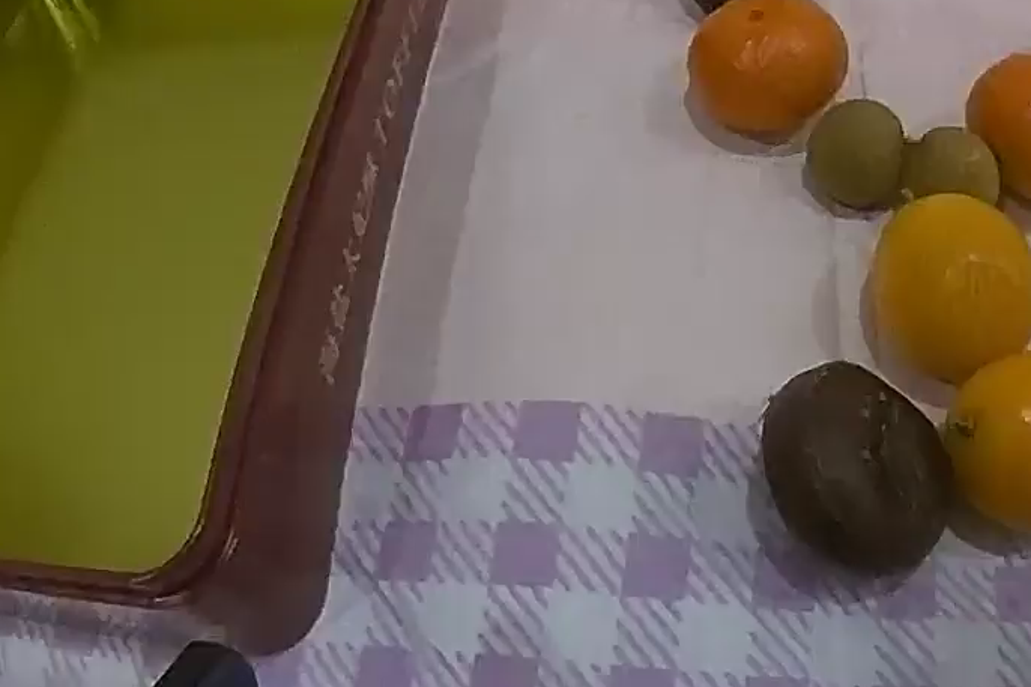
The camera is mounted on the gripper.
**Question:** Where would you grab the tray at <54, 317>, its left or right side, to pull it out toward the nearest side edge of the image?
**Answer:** Left

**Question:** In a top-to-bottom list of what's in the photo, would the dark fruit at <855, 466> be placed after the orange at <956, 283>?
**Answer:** Yes

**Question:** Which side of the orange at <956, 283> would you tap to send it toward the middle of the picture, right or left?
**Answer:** Right

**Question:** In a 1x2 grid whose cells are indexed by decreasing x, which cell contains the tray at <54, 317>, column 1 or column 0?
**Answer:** Column 1

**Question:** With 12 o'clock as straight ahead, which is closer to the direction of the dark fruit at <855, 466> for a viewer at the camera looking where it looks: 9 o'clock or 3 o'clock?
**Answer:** 3 o'clock

